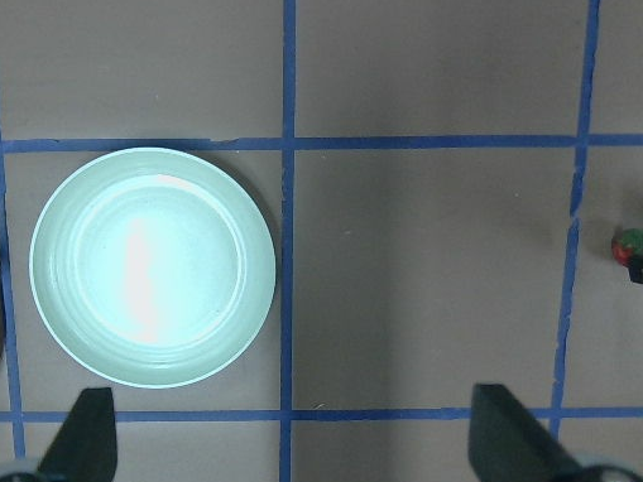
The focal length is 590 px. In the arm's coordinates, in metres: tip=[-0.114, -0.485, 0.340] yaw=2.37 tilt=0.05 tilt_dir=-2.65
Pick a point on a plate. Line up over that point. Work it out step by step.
Plate: at (153, 335)
Where the gripper would land: (266, 243)
Gap right in the picture ≈ -0.097 m
Gap up in the picture ≈ -0.080 m
Picture right, in the arm's axes = (cos(yaw), sin(yaw)) = (cos(2.37), sin(2.37)) = (-0.717, 0.697)
Picture up, in the arm's axes = (-sin(yaw), cos(yaw)) = (-0.697, -0.717)
Move = gap right * picture right + gap up * picture up = -0.097 * (-0.717, 0.697) + (-0.080) * (-0.697, -0.717) = (0.125, -0.010) m
Goal = tip + move = (-0.114, -0.485) + (0.125, -0.010) = (0.011, -0.495) m
Length of the move = sqrt(0.125^2 + (-0.010)^2) = 0.125 m
Lined up before the move (within 0.02 m)? 0.125 >= 0.02, so no
